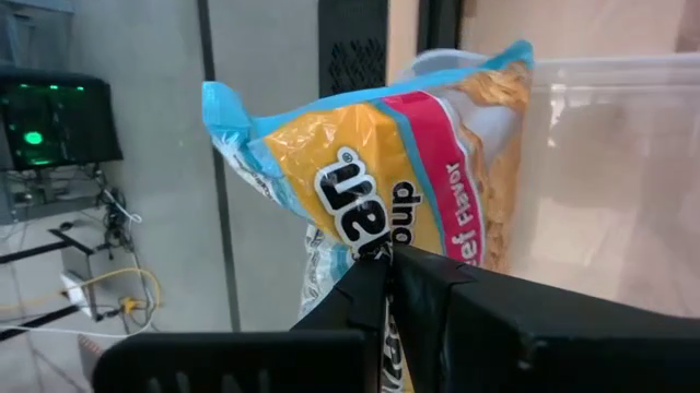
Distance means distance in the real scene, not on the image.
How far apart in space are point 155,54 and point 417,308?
2071 mm

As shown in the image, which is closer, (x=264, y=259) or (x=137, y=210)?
(x=264, y=259)

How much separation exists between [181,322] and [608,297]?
2.51 metres

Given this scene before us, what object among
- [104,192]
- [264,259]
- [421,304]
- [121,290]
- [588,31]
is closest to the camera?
[421,304]

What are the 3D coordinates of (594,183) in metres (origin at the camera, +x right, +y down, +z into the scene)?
(0.122, -0.008, 0.178)

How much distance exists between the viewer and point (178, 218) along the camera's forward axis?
194.5 centimetres

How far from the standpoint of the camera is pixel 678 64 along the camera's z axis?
151 millimetres

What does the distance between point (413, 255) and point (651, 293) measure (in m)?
0.16

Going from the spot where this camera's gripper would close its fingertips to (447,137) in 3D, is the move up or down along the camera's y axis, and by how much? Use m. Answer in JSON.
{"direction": "up", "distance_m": 0.039}

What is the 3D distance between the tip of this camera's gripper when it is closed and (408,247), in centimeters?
1.0

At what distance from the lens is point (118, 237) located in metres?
2.21

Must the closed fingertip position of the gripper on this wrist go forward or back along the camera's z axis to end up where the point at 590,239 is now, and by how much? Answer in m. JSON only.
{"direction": "forward", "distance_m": 0.075}

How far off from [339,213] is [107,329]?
322.0 centimetres

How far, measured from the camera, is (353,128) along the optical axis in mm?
104

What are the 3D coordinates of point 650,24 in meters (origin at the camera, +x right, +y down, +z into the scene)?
(0.130, -0.077, 0.154)

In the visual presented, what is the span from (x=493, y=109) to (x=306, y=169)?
0.237 ft

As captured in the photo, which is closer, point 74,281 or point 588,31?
point 588,31

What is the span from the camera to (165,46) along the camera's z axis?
1669 mm

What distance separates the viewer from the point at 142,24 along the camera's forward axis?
174.6 centimetres

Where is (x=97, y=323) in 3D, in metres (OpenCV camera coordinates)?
(-1.943, 0.943, 2.658)

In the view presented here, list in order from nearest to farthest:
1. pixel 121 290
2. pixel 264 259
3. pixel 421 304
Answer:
pixel 421 304 < pixel 264 259 < pixel 121 290

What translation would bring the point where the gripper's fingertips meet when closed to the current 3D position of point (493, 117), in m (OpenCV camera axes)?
(0.040, -0.048, 0.016)

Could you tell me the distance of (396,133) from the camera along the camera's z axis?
0.11 metres

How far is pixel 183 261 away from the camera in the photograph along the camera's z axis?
6.624 ft

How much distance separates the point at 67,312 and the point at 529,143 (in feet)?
11.39

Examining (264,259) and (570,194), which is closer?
(570,194)

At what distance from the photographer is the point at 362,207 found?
0.327ft
